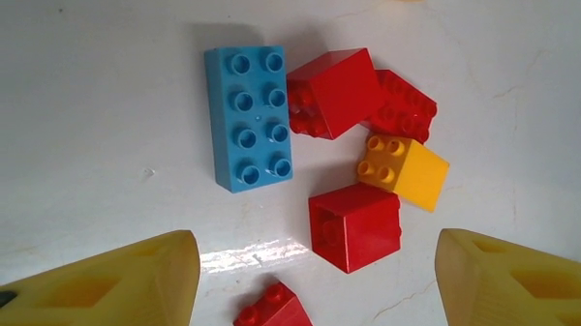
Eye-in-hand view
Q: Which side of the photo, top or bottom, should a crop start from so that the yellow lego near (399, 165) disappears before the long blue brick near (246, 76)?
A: Bottom.
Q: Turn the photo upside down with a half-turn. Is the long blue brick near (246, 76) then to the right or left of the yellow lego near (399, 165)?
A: Right.
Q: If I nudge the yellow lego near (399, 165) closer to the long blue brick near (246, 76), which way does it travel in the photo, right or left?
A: Left.
